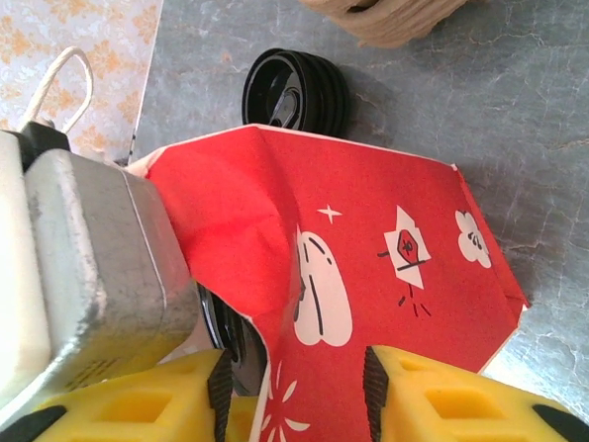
For this image, is the camera closer to the spot at (25,342) or not, when compared with the spot at (38,53)? Reply YES or NO. YES.
How far is the spot at (326,72) from the spot at (181,325), in cm? Digits only. 27.4
How far does the spot at (571,85) lie from the point of view of this shot, in cm? Digits only. 22.6
Quick one: the spot at (582,126) or the spot at (326,72), which is farther out from the camera? spot at (326,72)
If you stretched a string from the spot at (25,342) straight to the spot at (582,126), how long would it be, in cm? Digits only. 27.7
Quick one: depth of the spot at (28,236), in cm? Digits only. 6.5
Less than 5 cm from the camera: is that where the spot at (181,325) is? Reply YES or NO. NO.
